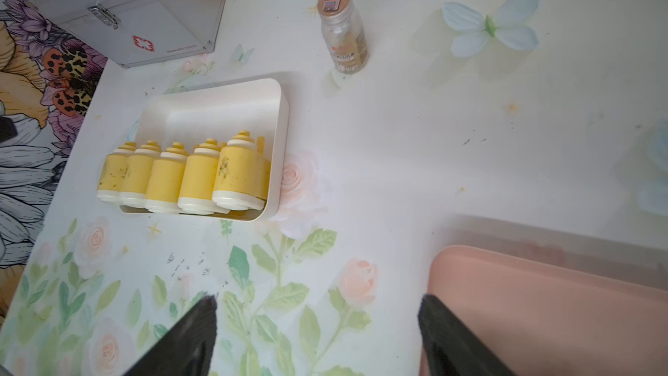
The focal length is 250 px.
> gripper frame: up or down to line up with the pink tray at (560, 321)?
down
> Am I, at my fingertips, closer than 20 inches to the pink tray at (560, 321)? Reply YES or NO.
YES
